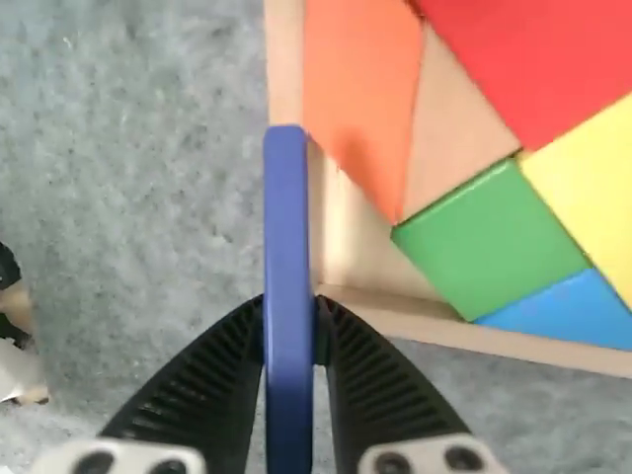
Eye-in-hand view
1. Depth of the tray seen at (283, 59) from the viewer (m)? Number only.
0.109
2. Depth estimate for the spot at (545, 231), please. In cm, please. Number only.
11.6
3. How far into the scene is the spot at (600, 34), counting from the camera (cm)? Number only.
9.2
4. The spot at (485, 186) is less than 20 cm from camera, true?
Yes
